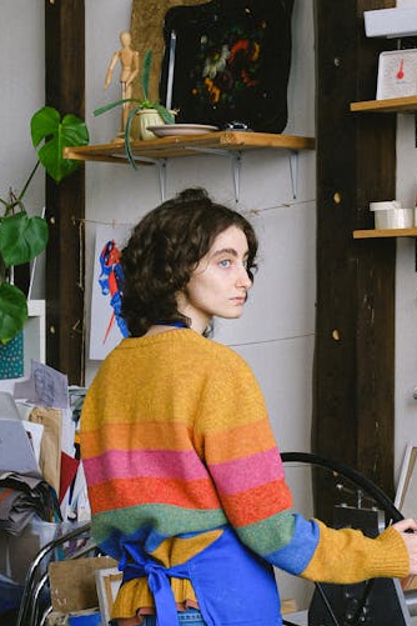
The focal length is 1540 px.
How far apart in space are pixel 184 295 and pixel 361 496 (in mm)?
1466

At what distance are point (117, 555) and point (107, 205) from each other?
2558 mm

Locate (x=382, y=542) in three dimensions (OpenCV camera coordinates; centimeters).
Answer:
(31, 41, 272)

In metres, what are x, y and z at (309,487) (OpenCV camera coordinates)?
(0.29, 0.51, 4.47)

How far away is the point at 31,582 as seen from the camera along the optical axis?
410 centimetres

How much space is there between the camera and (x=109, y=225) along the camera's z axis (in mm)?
5244

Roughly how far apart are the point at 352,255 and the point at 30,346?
64.5 inches

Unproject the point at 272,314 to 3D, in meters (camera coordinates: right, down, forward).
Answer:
(0.19, 0.00, 4.61)

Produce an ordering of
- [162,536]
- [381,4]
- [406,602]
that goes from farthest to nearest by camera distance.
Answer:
[381,4] → [406,602] → [162,536]

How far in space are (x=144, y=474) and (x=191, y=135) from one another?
1.89 metres

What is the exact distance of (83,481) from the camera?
4.63 meters

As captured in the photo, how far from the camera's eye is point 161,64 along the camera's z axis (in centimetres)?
488

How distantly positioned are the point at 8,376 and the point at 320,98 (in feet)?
5.64

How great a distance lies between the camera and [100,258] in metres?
5.22

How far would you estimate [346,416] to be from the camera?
4.21m

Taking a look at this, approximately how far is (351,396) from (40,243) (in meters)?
1.53

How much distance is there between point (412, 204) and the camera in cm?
415

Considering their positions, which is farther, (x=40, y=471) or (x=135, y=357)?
(x=40, y=471)

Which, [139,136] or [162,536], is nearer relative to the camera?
[162,536]

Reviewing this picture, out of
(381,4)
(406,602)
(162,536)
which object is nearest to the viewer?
(162,536)

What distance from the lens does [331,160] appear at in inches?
168

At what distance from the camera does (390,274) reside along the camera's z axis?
422 centimetres

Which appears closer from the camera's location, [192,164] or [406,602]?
[406,602]
